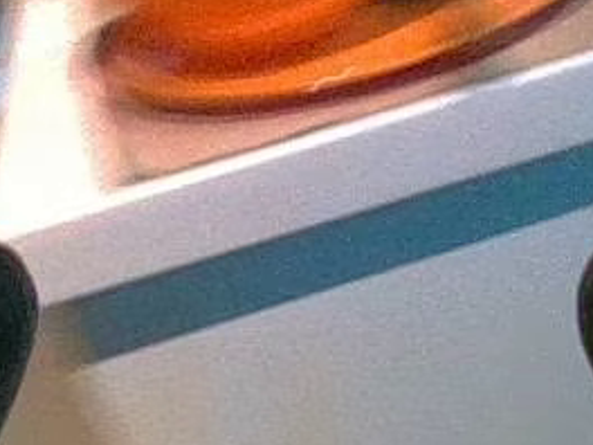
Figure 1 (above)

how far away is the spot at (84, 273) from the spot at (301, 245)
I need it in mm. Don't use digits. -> ninety millimetres
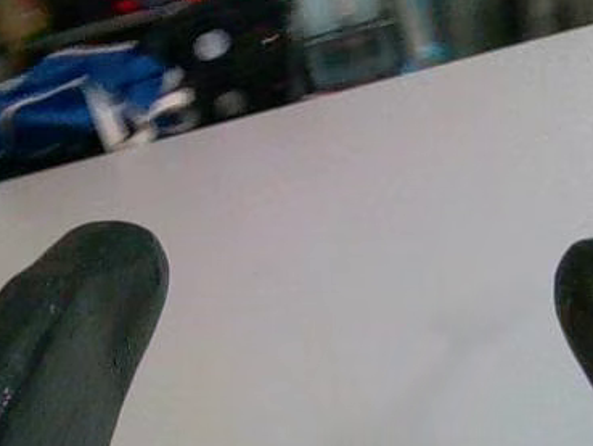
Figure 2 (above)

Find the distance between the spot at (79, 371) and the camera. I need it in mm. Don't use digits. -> seventy-five millimetres
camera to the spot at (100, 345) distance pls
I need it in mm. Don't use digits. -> eighty millimetres
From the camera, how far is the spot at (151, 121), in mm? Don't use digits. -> nine hundred fifty-seven millimetres
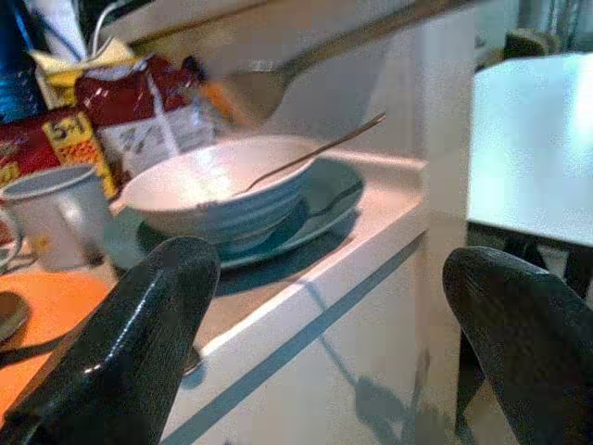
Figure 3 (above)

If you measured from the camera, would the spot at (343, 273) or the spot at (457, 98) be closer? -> the spot at (343, 273)
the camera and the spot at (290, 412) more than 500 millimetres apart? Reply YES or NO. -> NO
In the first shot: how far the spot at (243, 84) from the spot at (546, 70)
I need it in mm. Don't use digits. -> one hundred fifteen millimetres
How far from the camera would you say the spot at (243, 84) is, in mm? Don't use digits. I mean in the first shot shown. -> three hundred sixty millimetres
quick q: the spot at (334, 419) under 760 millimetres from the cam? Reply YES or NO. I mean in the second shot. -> YES
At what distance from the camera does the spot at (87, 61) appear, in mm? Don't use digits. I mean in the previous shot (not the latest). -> nine hundred sixty-three millimetres
